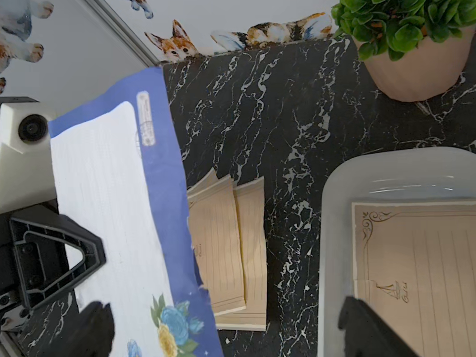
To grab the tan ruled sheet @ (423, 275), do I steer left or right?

The tan ruled sheet @ (423, 275)? right.

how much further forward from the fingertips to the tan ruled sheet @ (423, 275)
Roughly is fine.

16 cm in the pointing direction.

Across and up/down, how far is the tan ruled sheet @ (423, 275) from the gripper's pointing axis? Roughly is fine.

Move 20 cm right and 16 cm down.

